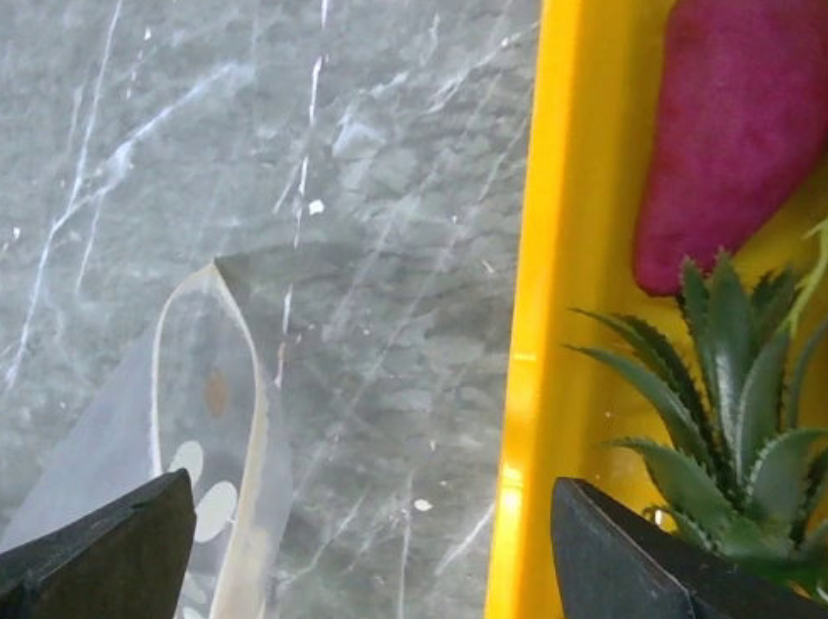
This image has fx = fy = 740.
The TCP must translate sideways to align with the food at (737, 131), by ten centimetres right.
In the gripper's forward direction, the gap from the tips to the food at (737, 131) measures eleven centimetres.
